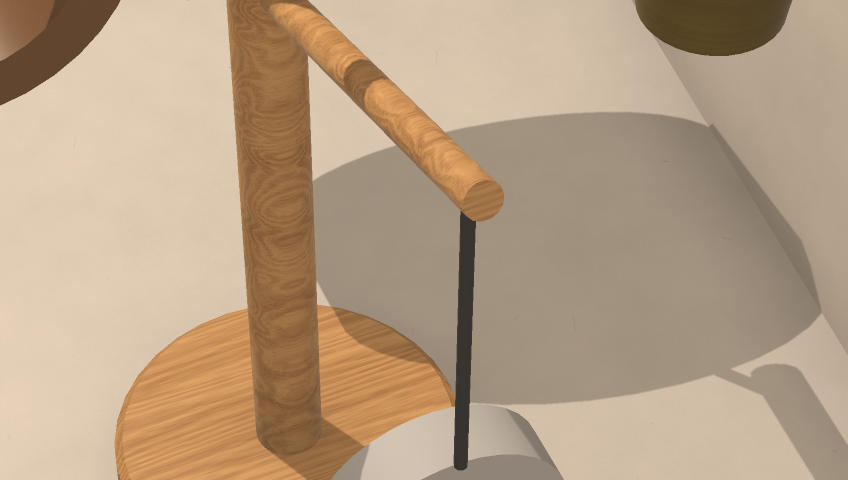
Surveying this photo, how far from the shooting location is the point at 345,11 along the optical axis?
1.02 meters

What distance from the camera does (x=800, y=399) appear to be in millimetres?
882

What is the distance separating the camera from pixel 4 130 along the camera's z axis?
0.97 metres

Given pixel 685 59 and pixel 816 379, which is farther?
pixel 685 59

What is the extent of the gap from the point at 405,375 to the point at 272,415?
0.06 meters

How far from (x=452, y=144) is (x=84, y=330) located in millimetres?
340

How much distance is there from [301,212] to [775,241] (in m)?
0.24

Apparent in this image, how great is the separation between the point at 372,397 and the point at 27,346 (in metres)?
0.13

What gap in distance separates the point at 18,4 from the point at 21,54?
0.02 meters

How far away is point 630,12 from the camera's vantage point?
3.350ft

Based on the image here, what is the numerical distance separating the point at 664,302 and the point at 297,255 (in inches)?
7.53

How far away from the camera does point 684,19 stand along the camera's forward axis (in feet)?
2.37

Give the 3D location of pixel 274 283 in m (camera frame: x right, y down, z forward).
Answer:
(-0.048, 0.014, 0.780)

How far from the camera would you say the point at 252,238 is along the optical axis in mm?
769

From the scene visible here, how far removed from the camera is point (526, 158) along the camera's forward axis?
96.3 cm

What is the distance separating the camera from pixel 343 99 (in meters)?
0.98

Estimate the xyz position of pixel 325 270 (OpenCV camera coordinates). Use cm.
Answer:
(-3.7, 1.1, 92.2)

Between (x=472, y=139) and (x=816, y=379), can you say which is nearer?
(x=816, y=379)

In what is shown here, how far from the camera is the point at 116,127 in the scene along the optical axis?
3.192ft

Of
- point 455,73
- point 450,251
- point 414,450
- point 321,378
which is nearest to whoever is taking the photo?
point 414,450

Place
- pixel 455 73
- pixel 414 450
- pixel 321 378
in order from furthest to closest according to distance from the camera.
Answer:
pixel 455 73 > pixel 321 378 > pixel 414 450

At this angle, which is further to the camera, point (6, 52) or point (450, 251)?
point (450, 251)

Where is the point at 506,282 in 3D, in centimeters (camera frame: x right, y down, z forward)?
(3.1, 1.6, 91.9)
